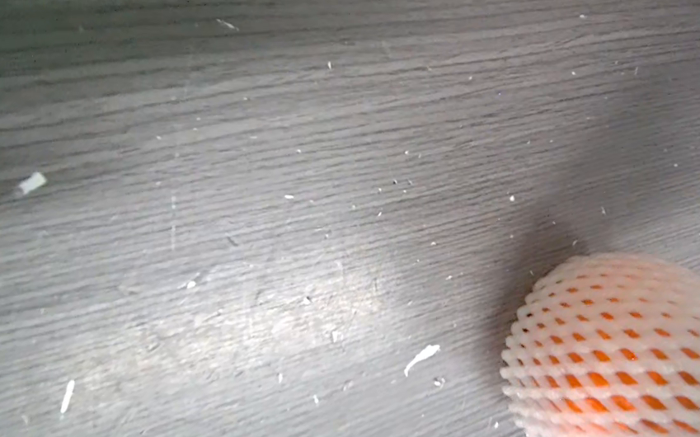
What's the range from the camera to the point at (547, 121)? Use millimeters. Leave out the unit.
198
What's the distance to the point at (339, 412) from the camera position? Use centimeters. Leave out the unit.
19.9
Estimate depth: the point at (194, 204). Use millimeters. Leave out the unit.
161
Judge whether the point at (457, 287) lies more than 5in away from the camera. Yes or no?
Yes
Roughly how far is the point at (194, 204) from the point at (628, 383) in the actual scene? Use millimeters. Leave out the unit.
142
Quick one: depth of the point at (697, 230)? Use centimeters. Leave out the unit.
24.7
